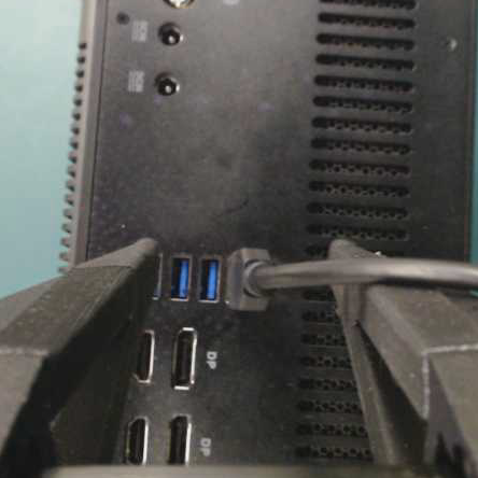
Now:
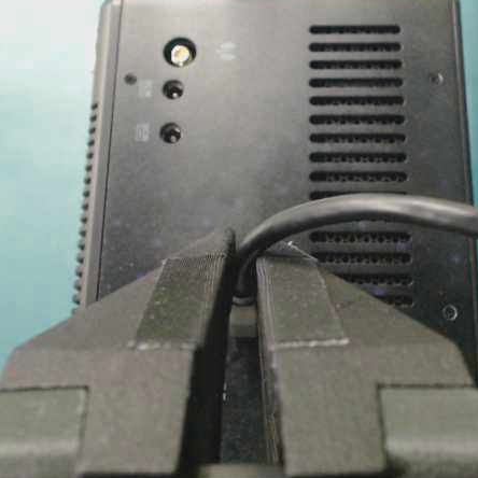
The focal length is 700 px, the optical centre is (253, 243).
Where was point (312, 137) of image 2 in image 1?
[316, 99]
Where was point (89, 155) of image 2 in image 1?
[77, 102]
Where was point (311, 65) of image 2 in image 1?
[320, 17]
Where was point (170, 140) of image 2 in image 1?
[165, 91]
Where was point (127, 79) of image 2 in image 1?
[120, 17]
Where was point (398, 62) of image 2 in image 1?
[411, 22]
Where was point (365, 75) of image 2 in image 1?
[375, 34]
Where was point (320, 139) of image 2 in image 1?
[324, 102]
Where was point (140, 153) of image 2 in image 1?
[133, 105]
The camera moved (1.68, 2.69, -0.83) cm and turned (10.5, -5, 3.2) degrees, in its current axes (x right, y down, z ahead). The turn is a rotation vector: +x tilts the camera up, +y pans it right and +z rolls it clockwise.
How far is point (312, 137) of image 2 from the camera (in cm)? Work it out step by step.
In image 1: (316, 99)
Lens distortion: small
Corrected for the turn = (316, 99) rotated by (-10.5, 5, -3.2) degrees = (372, 223)
Shift in y = 223 − 137 = 86 px
Pixels from centre = 223 − 243 = -20 px
Depth = (focal length × move down − pixels from centre × move ahead) / shift = (700 × 2.69 − (-20) × (-0.83)) / 86 = (1883 − 16.6) / 86 = 1866.4 / 86 = 21.7 cm
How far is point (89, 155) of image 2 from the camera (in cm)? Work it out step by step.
In image 1: (77, 102)
Lens distortion: small
Corrected for the turn = (77, 102) rotated by (-10.5, 5, -3.2) degrees = (140, 241)
Shift in y = 241 − 155 = 86 px
Pixels from centre = 241 − 243 = -2 px
Depth = (focal length × move down − pixels from centre × move ahead) / shift = (700 × 2.69 − (-2) × (-0.83)) / 86 = (1883 − 1.66) / 86 = 1881.34 / 86 = 21.9 cm
